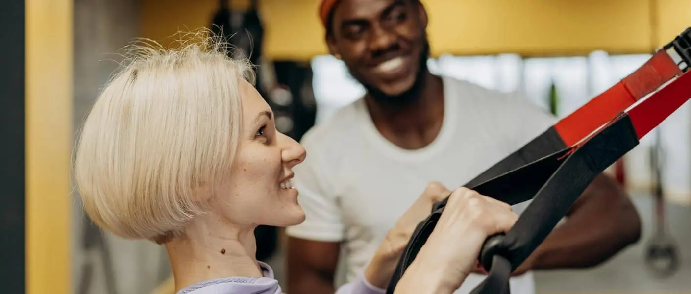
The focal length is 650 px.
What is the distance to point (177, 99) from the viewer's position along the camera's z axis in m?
0.63

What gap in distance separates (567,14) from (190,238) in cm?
65

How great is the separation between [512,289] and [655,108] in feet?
1.41

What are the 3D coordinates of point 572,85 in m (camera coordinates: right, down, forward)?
(0.36, -0.10, 1.03)

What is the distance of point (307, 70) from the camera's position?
3.42ft

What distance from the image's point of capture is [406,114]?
979 mm

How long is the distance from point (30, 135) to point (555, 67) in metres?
0.77

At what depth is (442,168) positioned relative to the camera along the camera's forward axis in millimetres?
958

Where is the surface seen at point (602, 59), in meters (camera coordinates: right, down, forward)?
(0.39, -0.13, 1.00)

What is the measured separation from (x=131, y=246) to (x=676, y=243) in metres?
0.97

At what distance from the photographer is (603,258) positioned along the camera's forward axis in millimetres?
1008

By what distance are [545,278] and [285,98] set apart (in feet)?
1.67

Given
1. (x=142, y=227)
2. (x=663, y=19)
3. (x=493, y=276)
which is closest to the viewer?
(x=493, y=276)

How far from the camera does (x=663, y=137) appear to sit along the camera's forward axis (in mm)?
1160

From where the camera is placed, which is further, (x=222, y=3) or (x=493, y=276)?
(x=222, y=3)

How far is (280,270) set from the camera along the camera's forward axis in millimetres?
1043

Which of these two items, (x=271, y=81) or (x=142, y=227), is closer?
(x=142, y=227)

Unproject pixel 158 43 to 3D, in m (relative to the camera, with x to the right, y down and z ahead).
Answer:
(-0.27, -0.15, 0.92)

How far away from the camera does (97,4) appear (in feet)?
3.26

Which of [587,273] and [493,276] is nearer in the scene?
[493,276]

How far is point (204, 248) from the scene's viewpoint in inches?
26.6

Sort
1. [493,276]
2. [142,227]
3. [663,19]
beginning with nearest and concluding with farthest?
[493,276] → [142,227] → [663,19]

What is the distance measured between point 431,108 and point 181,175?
47 cm
